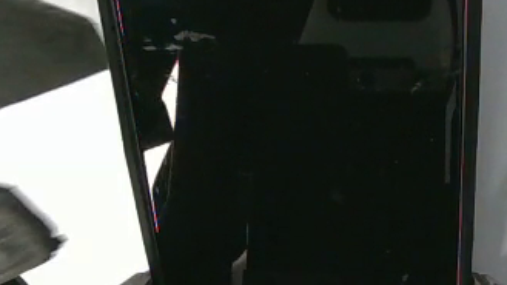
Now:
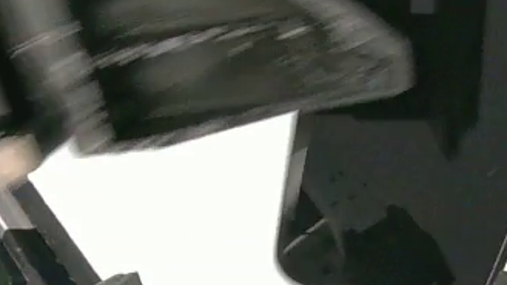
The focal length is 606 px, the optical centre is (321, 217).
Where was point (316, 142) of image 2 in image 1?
moved
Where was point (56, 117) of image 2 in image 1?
moved
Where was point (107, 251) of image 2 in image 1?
hidden
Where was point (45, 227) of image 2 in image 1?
out of view
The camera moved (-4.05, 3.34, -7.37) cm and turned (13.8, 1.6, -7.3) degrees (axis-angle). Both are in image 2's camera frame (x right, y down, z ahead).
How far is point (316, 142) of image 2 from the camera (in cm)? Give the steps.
Same point in image 1: it moved, so can't triangulate
Depth by eye ≈ 17.3 cm
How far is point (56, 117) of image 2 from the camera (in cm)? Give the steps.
Same point in image 1: it moved, so can't triangulate
Depth by eye ≈ 13.8 cm
